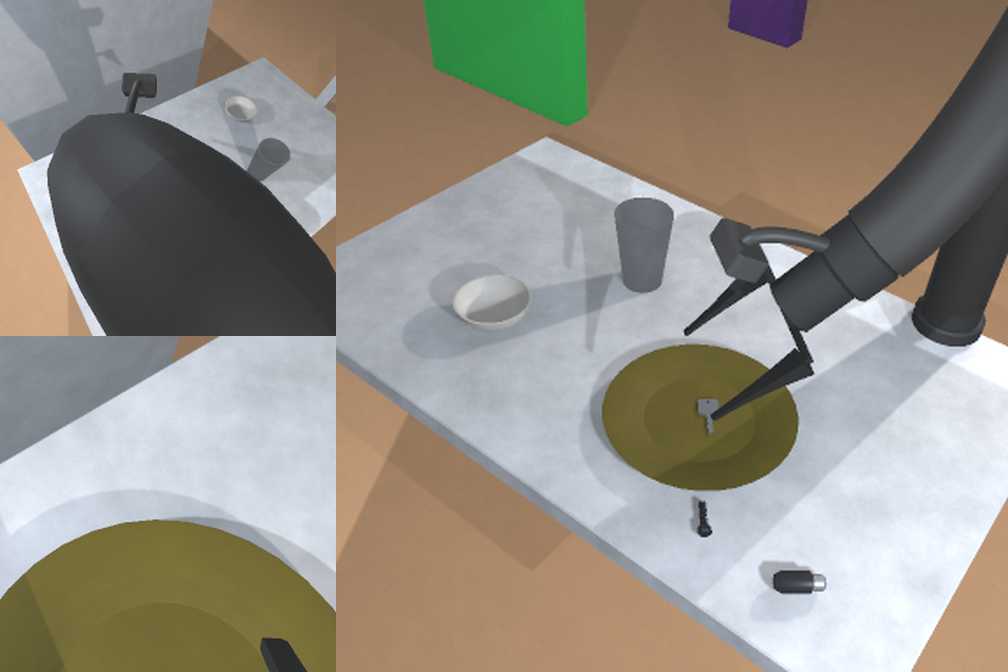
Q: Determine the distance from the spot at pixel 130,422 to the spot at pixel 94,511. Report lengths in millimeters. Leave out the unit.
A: 74
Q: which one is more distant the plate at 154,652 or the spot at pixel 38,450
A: spot at pixel 38,450
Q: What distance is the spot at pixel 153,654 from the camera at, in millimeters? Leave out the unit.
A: 246
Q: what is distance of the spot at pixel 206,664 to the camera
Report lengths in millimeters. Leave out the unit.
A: 250
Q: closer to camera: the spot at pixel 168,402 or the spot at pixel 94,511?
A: spot at pixel 94,511
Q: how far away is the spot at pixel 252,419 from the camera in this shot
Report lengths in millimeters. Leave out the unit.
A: 333
